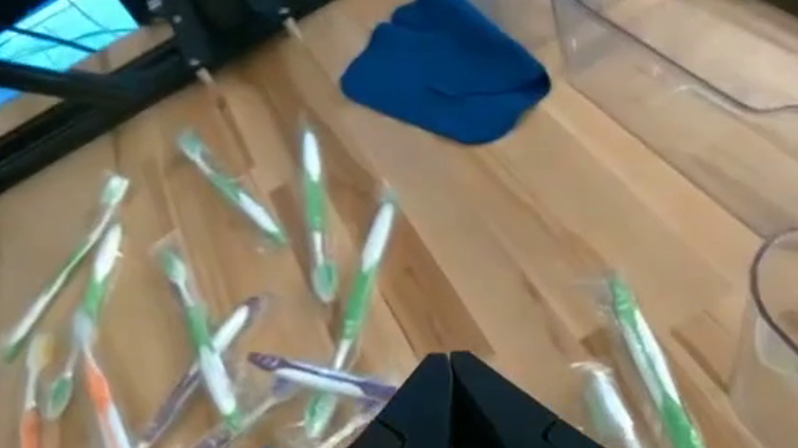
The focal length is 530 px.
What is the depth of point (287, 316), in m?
0.369
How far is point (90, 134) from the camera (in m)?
0.563
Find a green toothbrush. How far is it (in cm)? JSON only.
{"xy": [321, 408], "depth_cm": 31.0}
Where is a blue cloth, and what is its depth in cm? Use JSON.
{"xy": [440, 74], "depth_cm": 45.2}
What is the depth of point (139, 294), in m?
0.422
